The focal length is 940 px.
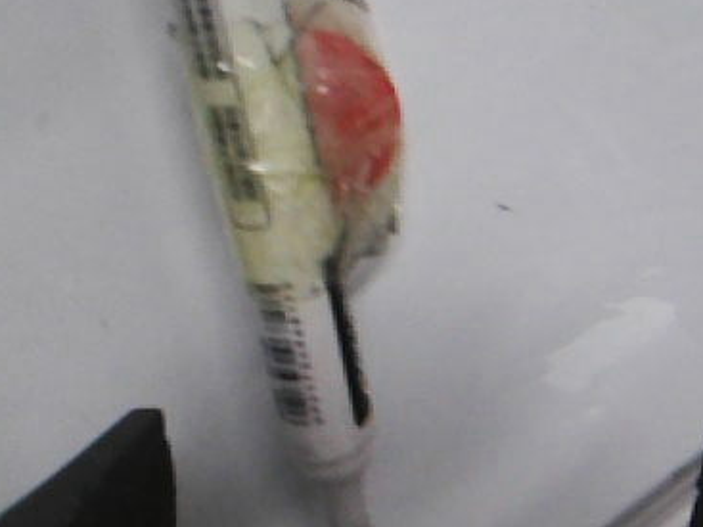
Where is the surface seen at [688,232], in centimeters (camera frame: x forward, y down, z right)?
(17.4, -0.6, 6.4)

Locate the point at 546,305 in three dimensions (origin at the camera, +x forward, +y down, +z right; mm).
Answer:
(173, 8, 36)

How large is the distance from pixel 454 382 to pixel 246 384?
3.8 cm

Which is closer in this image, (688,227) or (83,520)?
(83,520)

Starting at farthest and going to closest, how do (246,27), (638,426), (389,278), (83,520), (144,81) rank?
(638,426) > (389,278) > (144,81) > (246,27) > (83,520)

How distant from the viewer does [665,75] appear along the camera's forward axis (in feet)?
0.526

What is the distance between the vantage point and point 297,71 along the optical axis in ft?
0.423

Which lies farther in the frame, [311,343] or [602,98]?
[602,98]

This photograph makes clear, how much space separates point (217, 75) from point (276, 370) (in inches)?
1.74

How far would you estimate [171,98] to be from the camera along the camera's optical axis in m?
0.144

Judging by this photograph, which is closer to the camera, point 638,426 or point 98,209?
point 98,209

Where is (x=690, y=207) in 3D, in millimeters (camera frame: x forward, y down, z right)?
(172, -10, 63)

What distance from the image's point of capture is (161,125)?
0.145m

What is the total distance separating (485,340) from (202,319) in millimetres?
51

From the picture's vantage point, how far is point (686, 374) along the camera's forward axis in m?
0.188

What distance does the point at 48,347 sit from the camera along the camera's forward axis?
0.155 meters

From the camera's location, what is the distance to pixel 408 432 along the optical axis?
17.7cm

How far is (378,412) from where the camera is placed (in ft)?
0.570

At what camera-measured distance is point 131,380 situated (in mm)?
160

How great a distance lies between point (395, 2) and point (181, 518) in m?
0.096

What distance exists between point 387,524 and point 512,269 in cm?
5.6

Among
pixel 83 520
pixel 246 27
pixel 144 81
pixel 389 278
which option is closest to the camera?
pixel 83 520
